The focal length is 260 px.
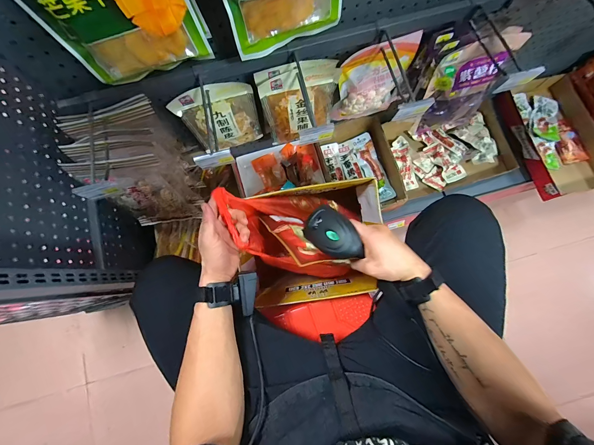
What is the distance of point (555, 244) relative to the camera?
106.8 centimetres

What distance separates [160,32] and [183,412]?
0.49 m

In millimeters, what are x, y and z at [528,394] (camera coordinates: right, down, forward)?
(282, 209, 321)

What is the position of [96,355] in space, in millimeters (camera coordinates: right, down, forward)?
(-736, 489, 965)

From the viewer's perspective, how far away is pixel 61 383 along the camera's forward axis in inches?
46.59

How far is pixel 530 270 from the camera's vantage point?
1160mm

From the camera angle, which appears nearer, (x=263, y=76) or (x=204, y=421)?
(x=204, y=421)

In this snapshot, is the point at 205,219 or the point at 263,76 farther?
the point at 263,76

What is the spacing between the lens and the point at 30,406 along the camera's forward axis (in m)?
1.10

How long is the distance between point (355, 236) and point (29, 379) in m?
1.53

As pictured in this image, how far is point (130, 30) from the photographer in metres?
0.33

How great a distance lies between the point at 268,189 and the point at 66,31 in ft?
1.91

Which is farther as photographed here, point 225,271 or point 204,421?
point 225,271

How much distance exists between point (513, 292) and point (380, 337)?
1178 millimetres

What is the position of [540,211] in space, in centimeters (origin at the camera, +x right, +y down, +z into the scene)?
(96.3, -4.2, 104.1)

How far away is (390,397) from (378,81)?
0.63 m

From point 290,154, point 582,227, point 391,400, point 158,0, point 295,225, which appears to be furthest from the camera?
point 582,227

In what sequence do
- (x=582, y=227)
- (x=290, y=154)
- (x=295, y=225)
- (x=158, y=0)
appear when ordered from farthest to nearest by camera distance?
(x=582, y=227) > (x=290, y=154) > (x=295, y=225) > (x=158, y=0)

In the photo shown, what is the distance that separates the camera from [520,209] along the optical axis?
1.09 meters

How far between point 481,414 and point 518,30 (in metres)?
0.67

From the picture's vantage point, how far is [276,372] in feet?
1.30

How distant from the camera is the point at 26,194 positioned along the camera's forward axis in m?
0.48

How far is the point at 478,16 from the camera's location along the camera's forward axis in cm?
52.5
